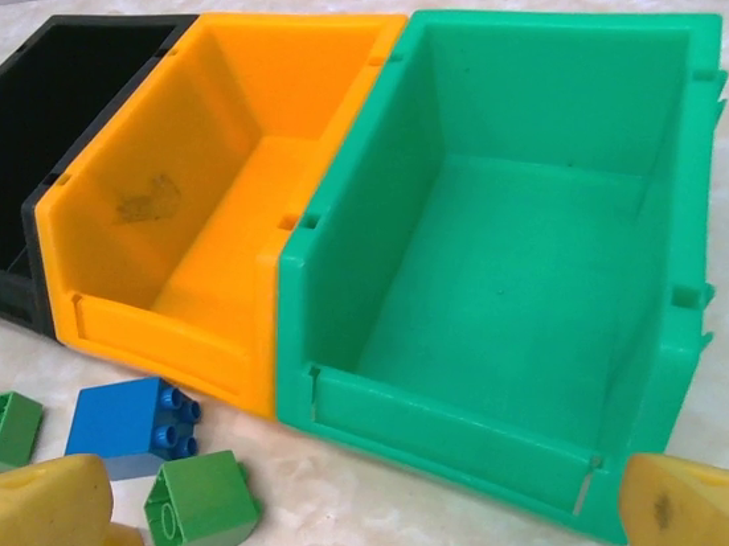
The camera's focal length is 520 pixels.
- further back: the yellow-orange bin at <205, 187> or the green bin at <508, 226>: The yellow-orange bin.
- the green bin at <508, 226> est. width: 123 millimeters.
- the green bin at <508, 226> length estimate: 183 millimeters.
